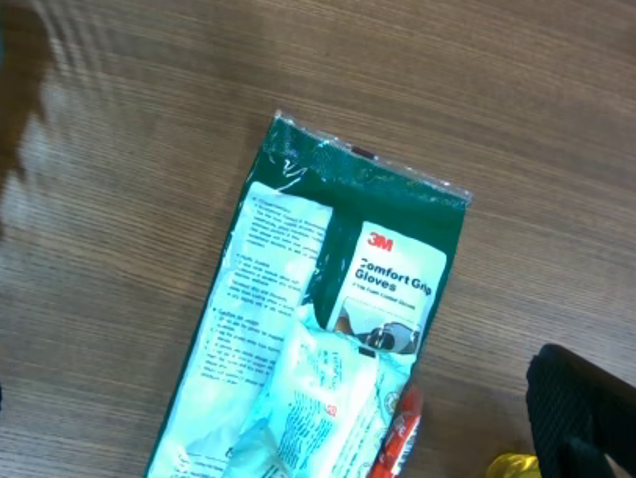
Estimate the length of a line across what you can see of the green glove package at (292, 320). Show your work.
True size ≈ 12.5 cm
Endpoints: (210, 293), (414, 362)
Apparent size = √((414 − 210)² + (362 − 293)²) = 215 px
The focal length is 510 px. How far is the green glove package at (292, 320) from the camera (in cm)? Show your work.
Depth = focal length × true size / apparent size = 510 × 12.5 / 215 = 29.7 cm
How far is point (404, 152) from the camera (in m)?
0.331
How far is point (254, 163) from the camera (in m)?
0.311
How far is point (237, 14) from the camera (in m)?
0.328
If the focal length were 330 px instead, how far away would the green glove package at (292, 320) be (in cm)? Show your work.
Depth = focal length × true size / apparent size = 330 × 12.5 / 215 = 19.2 cm
